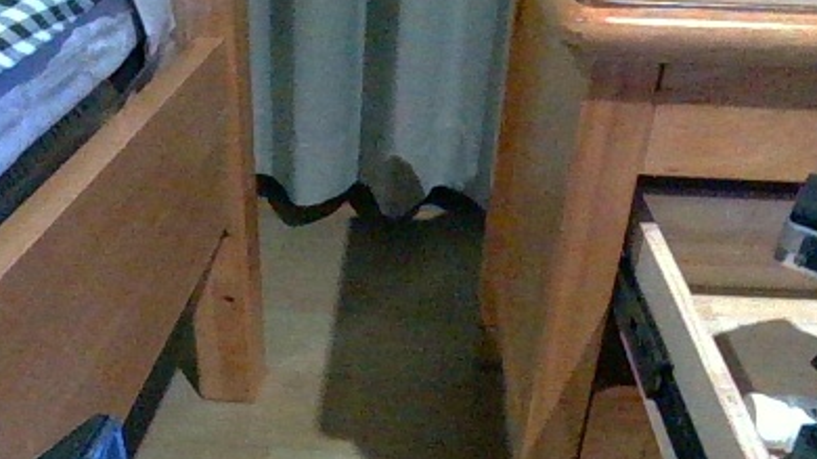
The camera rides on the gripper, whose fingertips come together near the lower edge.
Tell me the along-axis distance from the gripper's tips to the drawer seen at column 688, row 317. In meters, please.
approx. 0.218m
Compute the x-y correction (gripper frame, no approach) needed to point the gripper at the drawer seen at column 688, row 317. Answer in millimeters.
right by 122mm / down by 121mm
